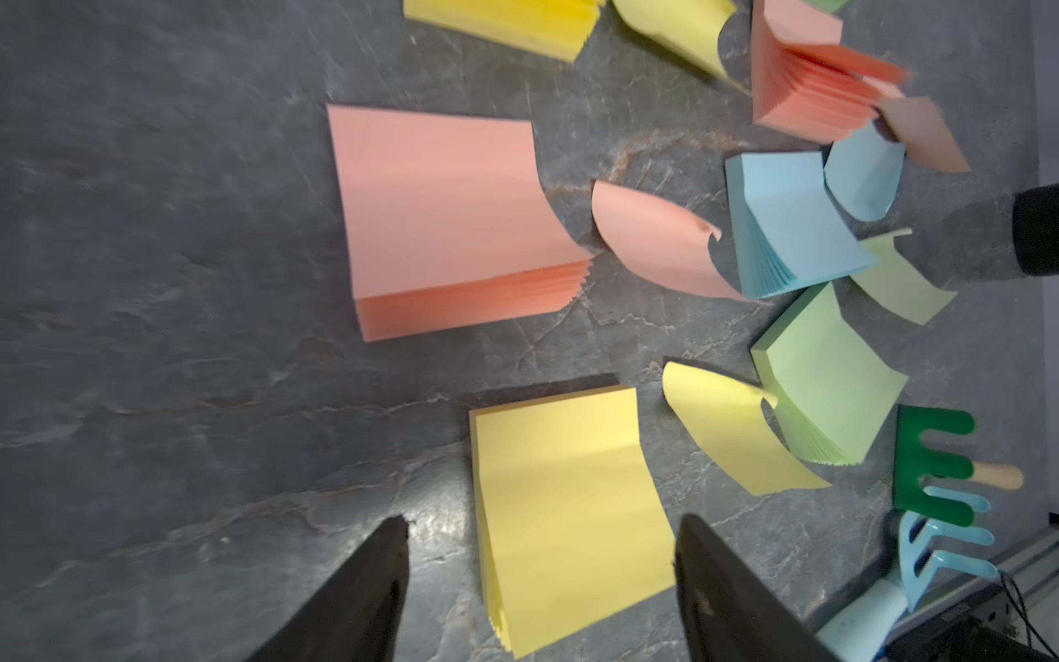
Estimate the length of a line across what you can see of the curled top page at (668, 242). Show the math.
True size ≈ 4.2 cm
Edges: (653, 282), (683, 208)
Apparent size = √((683 − 653)² + (282 − 208)²) = 80 px
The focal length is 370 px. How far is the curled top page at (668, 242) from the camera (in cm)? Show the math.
Distance from the camera = focal length × true size / apparent size = 370 × 4.2 / 80 = 19.4 cm
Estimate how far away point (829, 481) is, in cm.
24.9
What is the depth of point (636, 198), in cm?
18.2
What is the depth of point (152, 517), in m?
0.112
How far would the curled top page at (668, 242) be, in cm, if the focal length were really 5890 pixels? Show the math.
Distance from the camera = focal length × true size / apparent size = 5890 × 4.2 / 80 = 309.2 cm
